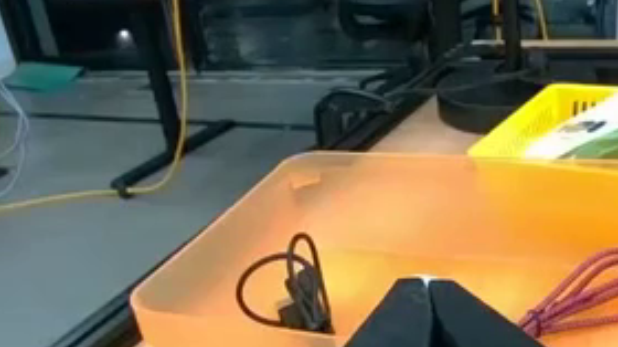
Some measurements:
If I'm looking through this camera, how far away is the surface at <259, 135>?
3.43 meters
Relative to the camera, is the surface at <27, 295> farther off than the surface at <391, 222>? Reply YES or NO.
YES
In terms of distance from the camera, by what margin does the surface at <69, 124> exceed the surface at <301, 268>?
3.63 meters
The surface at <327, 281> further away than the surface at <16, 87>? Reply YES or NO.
NO
